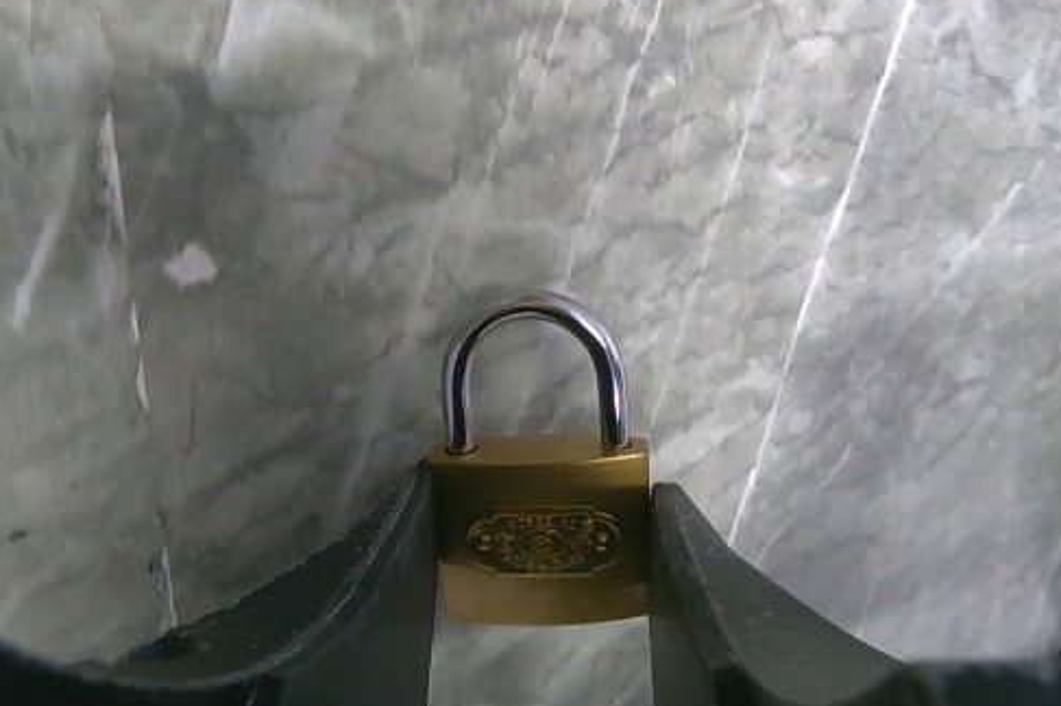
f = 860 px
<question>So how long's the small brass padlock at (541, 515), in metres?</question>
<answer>0.057m.</answer>
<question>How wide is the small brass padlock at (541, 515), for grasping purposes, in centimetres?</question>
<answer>3.6cm.</answer>
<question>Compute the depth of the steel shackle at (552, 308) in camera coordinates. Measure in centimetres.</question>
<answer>14.0cm.</answer>
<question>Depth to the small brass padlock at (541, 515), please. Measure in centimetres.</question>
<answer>14.3cm.</answer>
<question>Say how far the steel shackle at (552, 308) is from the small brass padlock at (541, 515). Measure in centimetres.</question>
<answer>3.4cm.</answer>
